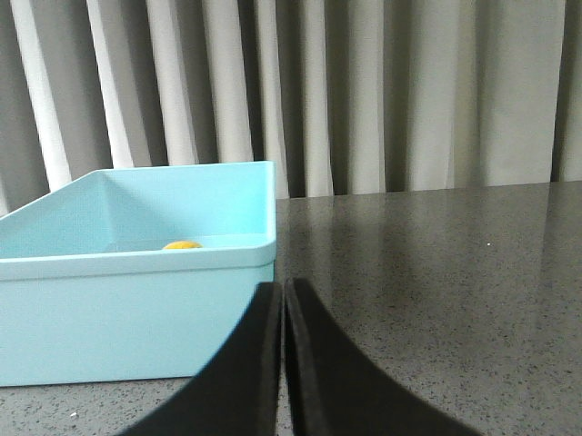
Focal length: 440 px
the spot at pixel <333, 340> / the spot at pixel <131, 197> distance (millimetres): 558
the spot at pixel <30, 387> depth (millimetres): 322
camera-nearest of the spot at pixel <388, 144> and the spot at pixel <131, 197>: spot at pixel <131, 197>
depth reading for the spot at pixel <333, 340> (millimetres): 83
